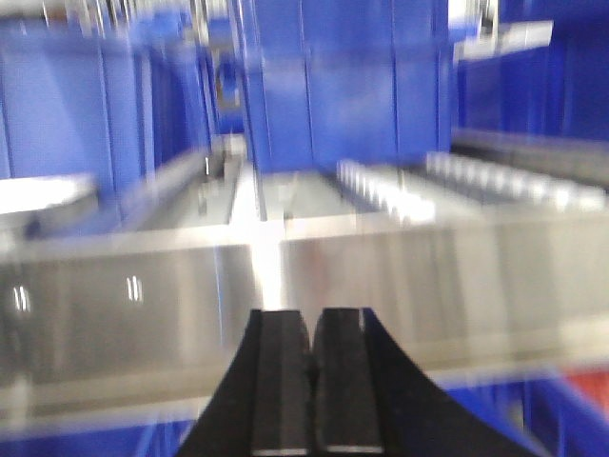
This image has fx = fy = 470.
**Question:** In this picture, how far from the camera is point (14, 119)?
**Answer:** Depth: 503 mm.

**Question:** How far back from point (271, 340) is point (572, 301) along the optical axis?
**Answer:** That's about 180 mm.

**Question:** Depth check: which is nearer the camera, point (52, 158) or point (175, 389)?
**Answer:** Point (175, 389) is nearer the lens.

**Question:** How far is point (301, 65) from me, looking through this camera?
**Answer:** About 698 mm.

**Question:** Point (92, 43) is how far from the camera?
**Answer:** 500 mm or so.

